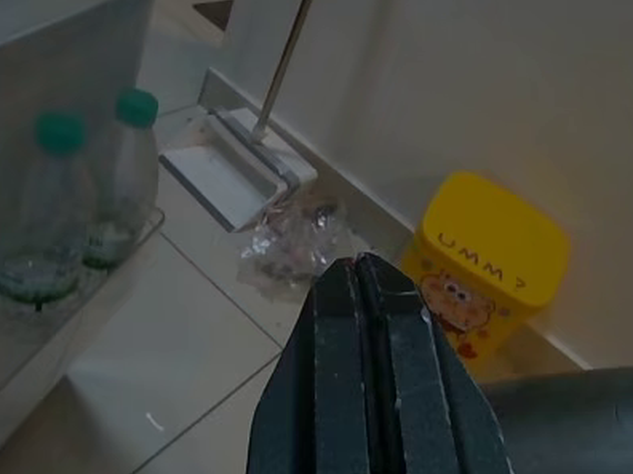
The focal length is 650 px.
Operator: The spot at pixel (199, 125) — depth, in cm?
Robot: 108.2 cm
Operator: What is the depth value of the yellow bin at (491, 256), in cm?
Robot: 88.9 cm
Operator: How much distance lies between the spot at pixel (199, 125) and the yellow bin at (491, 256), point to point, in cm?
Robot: 52.2 cm
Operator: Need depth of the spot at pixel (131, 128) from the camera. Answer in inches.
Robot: 16.1 in
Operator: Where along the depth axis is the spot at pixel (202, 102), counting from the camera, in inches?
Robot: 44.6 in
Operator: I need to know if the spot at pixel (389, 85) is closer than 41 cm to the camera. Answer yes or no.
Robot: No
